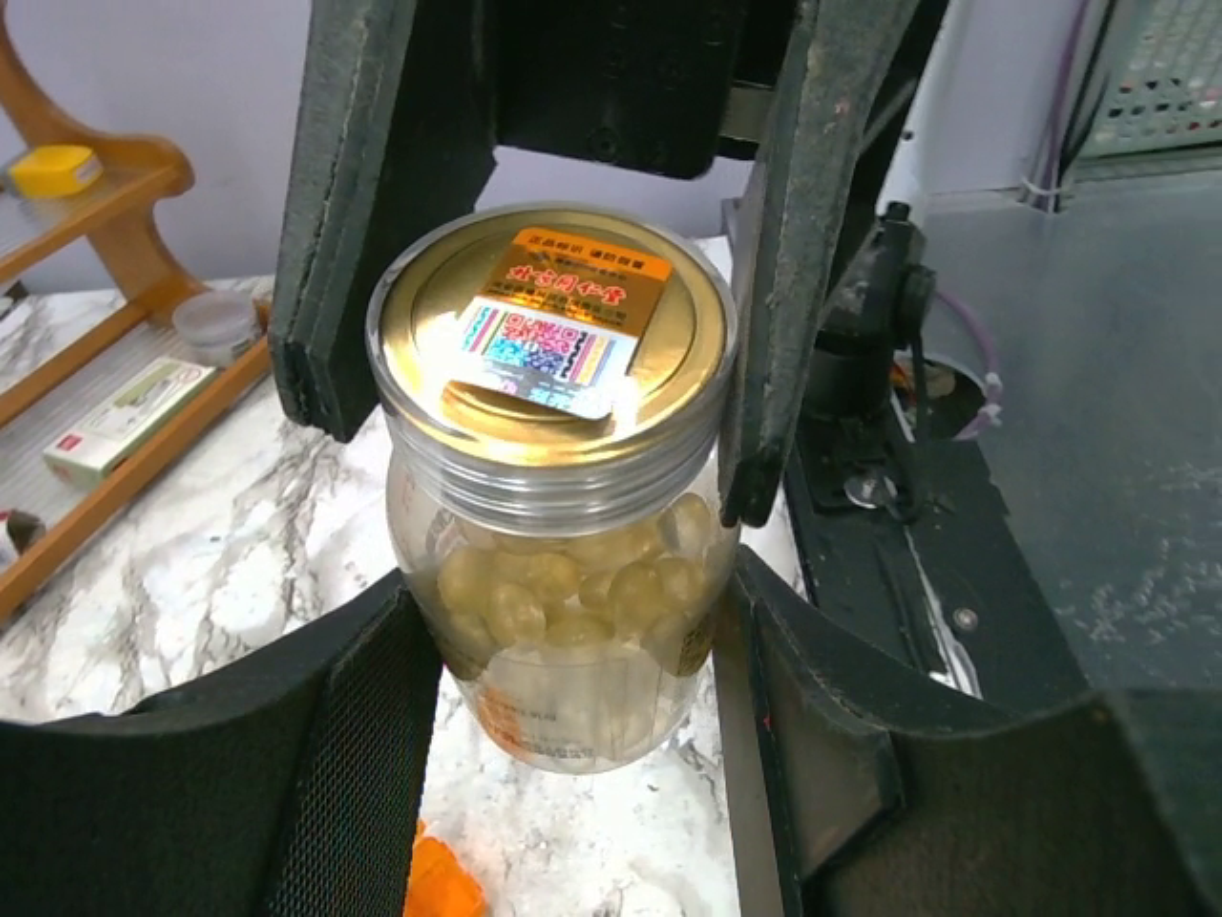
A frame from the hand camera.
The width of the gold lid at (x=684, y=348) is 3.7 cm.
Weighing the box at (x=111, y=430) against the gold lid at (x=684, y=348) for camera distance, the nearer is the gold lid.
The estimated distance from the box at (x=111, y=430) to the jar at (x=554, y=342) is 56.0 cm.
